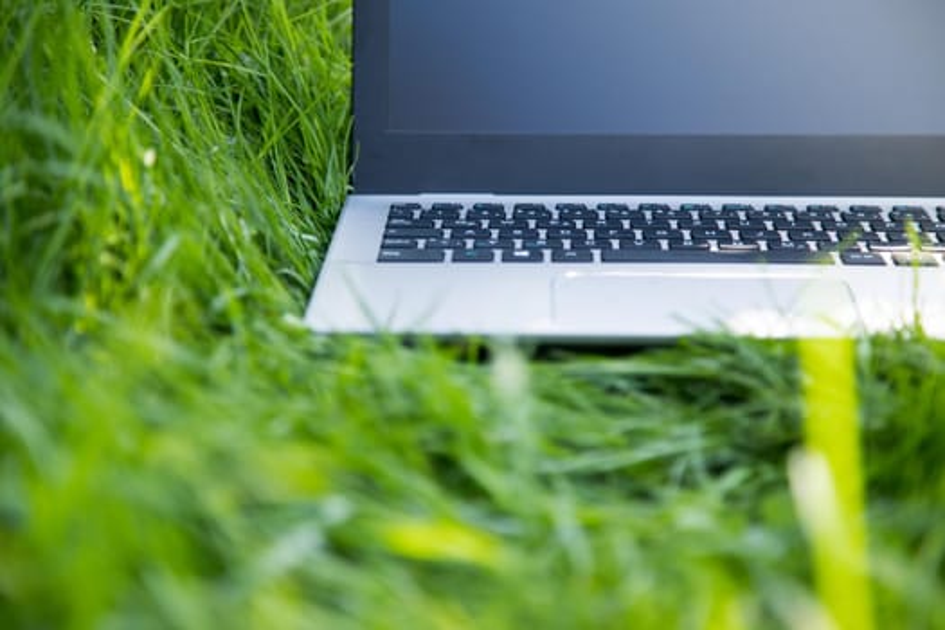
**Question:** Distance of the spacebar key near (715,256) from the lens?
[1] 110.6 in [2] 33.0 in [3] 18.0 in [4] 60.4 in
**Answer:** [2]

